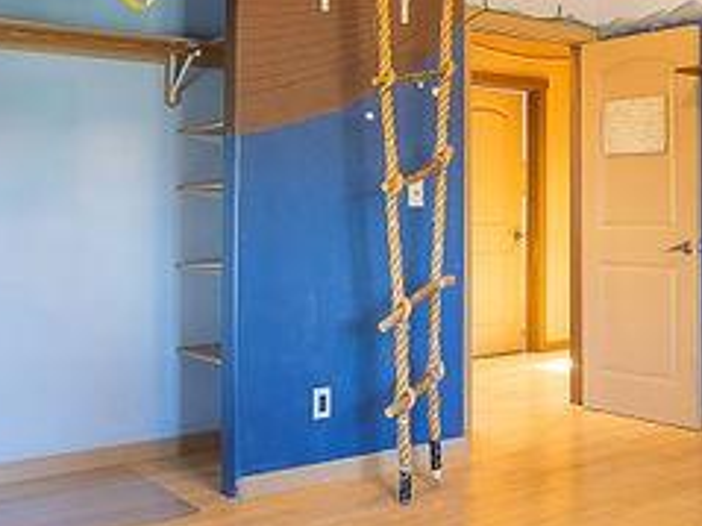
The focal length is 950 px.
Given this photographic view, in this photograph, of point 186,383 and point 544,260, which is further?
point 544,260

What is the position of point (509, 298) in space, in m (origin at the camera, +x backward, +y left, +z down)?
(-7.20, -1.23, 0.27)

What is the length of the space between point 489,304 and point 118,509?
3854 millimetres

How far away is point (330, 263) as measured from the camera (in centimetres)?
393

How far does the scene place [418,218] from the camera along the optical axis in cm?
412

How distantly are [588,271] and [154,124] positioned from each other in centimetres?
237

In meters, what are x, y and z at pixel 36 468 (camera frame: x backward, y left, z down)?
(-4.31, 1.22, 0.82)

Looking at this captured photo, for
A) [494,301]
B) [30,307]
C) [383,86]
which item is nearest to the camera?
[383,86]

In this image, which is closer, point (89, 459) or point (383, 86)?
point (383, 86)

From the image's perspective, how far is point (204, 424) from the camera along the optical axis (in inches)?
184

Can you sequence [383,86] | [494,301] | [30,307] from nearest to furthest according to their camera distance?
[383,86] < [30,307] < [494,301]

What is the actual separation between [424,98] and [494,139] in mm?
3130

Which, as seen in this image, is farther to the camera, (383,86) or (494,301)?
(494,301)

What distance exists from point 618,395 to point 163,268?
2.40 m

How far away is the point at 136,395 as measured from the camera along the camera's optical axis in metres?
4.53

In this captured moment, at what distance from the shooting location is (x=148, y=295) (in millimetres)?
4547

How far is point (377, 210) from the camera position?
4021 mm

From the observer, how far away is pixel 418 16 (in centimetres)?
404

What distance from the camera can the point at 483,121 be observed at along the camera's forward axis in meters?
7.05

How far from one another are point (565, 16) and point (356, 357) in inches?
93.4

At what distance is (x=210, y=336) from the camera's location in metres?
4.69

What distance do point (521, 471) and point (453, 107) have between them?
161cm

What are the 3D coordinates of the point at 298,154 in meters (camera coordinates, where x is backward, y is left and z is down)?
(-3.83, 0.19, -0.43)
